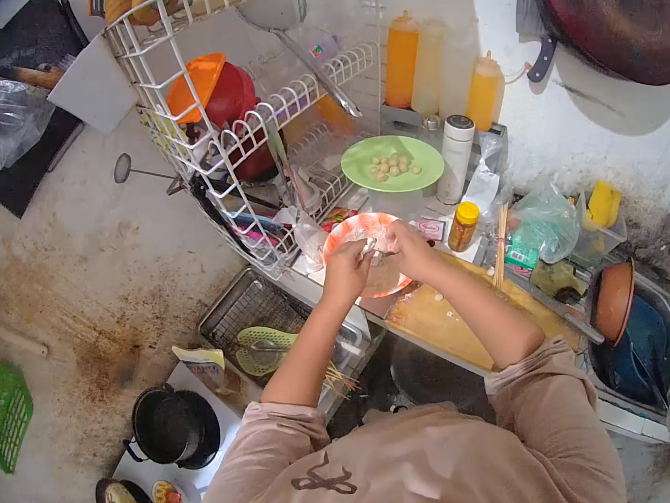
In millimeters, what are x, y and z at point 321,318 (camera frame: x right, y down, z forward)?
(-21, 98, 411)

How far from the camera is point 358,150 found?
1.903ft

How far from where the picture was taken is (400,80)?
0.559 meters

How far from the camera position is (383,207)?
637mm

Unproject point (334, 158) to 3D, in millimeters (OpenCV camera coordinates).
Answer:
(-4, -226, 676)

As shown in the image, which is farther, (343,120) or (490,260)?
(343,120)

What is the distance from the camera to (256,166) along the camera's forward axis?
2.175ft

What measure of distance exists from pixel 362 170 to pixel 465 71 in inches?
11.95

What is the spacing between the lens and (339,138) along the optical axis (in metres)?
0.751

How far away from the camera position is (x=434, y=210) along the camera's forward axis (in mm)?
671

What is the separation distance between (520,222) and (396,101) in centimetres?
40.8

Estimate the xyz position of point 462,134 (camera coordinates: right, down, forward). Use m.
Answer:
(0.253, -0.239, 0.503)

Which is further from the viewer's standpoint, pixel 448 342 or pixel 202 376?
pixel 202 376

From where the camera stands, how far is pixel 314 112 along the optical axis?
80.0 cm

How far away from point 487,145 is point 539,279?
31.4 cm

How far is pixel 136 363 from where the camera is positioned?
1.964 ft

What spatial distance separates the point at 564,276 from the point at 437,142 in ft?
1.395

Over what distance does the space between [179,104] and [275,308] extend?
628 mm

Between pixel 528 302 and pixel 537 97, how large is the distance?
0.433m

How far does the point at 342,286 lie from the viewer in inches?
16.65

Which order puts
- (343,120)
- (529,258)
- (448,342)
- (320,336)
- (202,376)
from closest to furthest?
(320,336), (448,342), (529,258), (202,376), (343,120)

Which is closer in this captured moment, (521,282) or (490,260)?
(521,282)

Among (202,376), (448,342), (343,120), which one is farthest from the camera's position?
(343,120)
